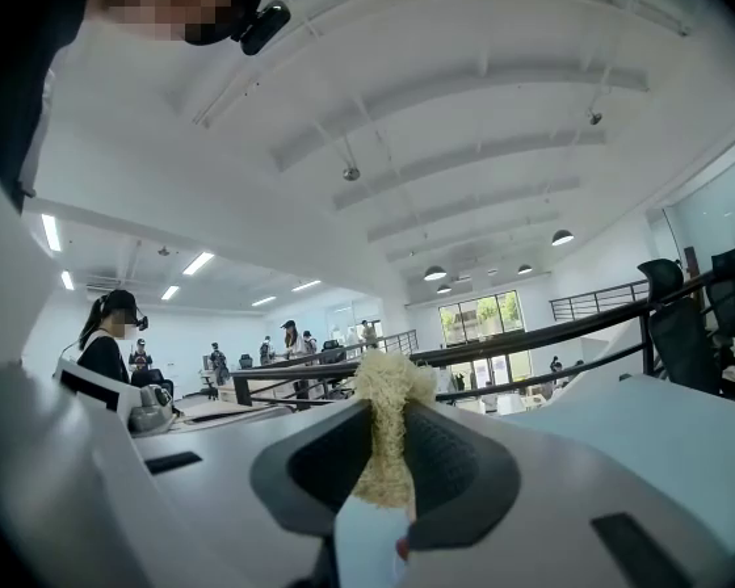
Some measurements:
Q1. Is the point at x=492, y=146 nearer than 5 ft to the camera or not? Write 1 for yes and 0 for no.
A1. 0

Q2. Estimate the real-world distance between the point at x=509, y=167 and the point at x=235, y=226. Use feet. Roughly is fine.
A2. 15

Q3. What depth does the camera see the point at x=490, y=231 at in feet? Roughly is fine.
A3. 15

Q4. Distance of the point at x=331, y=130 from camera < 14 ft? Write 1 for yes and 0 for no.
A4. 1

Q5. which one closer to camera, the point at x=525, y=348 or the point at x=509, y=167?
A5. point at x=525, y=348

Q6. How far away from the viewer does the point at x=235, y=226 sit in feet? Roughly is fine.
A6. 6

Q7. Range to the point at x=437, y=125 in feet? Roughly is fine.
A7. 7

